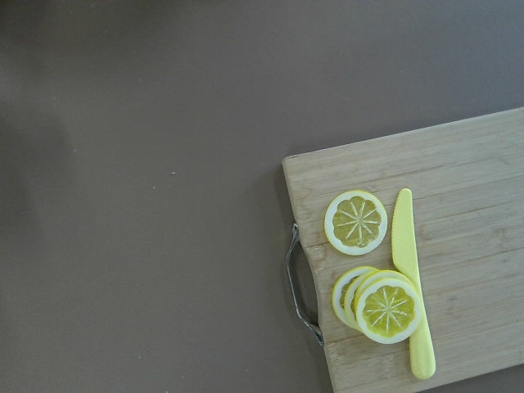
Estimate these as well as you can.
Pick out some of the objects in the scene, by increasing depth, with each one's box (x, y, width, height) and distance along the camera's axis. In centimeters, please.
1. yellow lemon slice: [355, 278, 67, 66], 32.9 cm
2. yellow lemon slice: [354, 269, 58, 35], 33.1 cm
3. yellow lemon slice: [343, 268, 34, 62], 33.3 cm
4. yellow plastic knife: [391, 188, 45, 191], 33.8 cm
5. yellow lemon slice: [332, 266, 45, 62], 33.8 cm
6. yellow lemon slice: [324, 190, 63, 65], 34.0 cm
7. wooden cutting board: [283, 109, 241, 284], 35.2 cm

